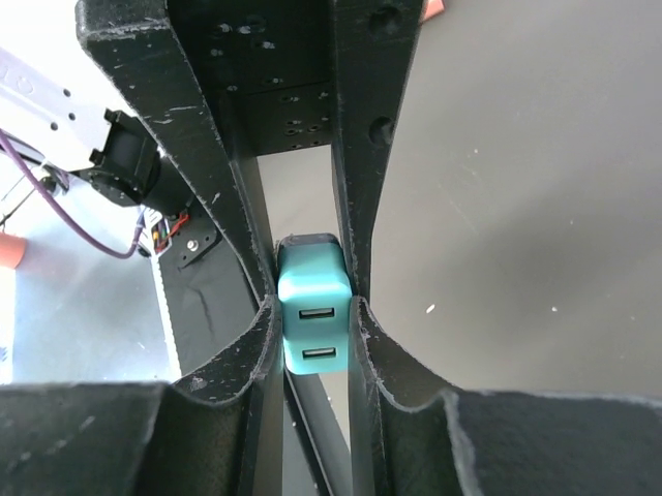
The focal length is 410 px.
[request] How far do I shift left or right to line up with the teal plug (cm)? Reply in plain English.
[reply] 0.2 centimetres to the left, approximately.
